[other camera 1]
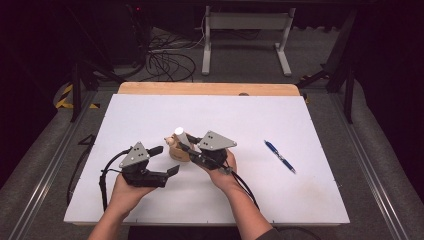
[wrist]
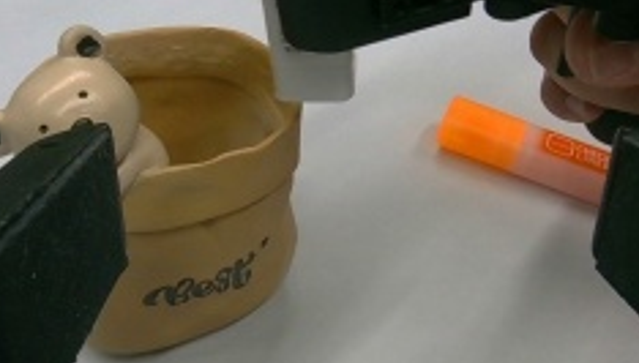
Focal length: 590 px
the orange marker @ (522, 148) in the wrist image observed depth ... 26.0 cm
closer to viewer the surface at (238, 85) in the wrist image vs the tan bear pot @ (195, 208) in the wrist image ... the tan bear pot @ (195, 208) in the wrist image
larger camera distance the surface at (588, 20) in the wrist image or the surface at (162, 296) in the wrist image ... the surface at (162, 296) in the wrist image
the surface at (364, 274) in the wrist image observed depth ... 22.3 cm
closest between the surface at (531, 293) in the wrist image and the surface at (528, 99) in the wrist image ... the surface at (531, 293) in the wrist image
